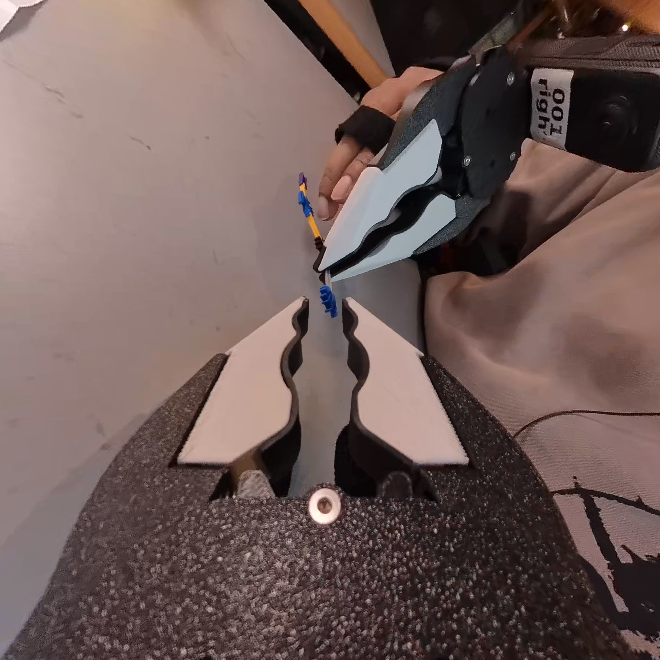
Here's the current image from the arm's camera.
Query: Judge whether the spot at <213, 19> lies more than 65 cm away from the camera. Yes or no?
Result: No.
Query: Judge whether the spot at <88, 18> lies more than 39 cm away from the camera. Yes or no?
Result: No.
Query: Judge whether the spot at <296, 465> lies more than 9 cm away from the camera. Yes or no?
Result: Yes.
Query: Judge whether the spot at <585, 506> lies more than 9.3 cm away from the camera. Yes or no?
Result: Yes.
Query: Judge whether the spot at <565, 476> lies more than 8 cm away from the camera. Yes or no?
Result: Yes.
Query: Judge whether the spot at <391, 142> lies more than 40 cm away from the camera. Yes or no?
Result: No.
